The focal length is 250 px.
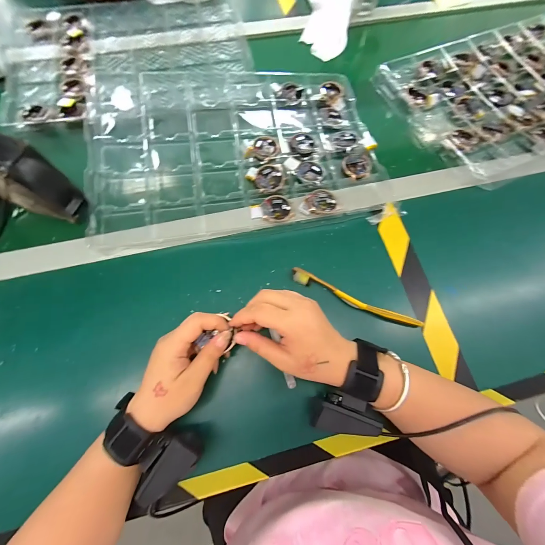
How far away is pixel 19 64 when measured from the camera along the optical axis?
1.487 feet

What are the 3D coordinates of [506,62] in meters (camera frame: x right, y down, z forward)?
(0.474, -0.426, 0.506)

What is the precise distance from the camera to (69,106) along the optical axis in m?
0.433

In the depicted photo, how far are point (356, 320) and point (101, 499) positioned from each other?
1.082ft

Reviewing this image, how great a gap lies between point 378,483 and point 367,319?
0.216 m

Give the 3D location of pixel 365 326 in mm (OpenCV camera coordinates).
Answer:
(124, 73, 335)

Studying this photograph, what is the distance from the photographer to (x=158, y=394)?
233 millimetres

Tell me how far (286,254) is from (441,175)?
1.064 feet

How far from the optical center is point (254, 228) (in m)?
0.366

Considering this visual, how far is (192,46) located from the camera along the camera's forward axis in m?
0.499

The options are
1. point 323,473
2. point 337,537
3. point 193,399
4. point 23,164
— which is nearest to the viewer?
point 337,537

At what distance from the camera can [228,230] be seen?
36.2 cm

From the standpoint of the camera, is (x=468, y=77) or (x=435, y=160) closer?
(x=435, y=160)

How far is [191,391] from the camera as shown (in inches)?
9.66

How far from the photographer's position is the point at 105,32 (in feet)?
1.608

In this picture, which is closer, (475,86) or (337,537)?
(337,537)

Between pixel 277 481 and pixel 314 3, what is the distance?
0.923 metres

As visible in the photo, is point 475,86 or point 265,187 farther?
point 475,86

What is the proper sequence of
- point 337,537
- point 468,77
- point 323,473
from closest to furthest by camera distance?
point 337,537 → point 323,473 → point 468,77

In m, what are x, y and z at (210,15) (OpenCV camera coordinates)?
(-0.129, -0.538, 0.524)

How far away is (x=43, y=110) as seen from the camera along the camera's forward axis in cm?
42.5

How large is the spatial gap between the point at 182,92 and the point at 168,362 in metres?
0.451
